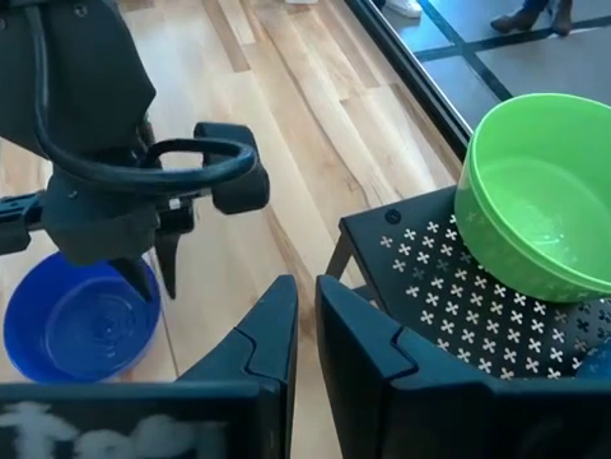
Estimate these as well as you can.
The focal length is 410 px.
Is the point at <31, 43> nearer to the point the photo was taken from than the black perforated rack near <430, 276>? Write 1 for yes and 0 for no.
1

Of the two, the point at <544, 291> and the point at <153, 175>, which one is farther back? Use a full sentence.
Of the point at <544, 291> and the point at <153, 175>, the one with the larger depth is the point at <544, 291>.

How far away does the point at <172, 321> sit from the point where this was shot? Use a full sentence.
The distance between the lens and the point at <172, 321> is 14.1 inches.

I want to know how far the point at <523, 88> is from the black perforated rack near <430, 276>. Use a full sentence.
The black perforated rack near <430, 276> lies at a distance from the point at <523, 88> of about 78.1 inches.

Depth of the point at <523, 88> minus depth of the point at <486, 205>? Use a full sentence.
Behind the point at <486, 205>, at a greater camera distance, sits the point at <523, 88>, by 66.2 inches.

